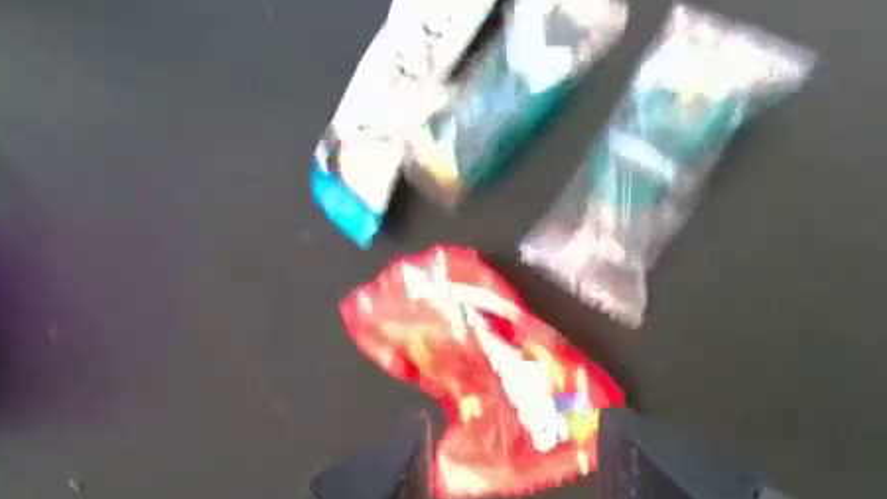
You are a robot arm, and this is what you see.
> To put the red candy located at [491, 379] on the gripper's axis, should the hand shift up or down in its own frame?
down
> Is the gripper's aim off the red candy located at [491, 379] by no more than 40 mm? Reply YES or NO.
YES
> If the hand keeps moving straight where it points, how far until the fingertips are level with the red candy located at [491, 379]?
65 mm
